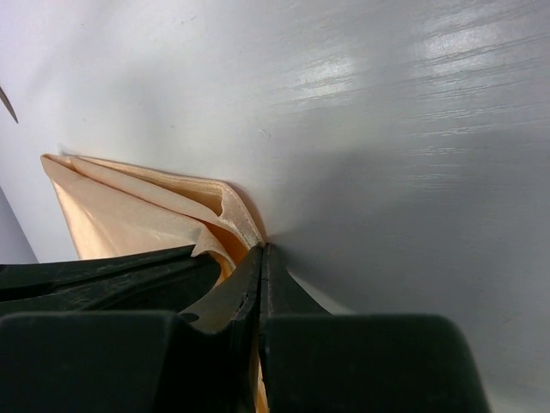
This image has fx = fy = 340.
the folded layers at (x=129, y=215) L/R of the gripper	left
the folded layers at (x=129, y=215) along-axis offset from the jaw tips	5.4 cm
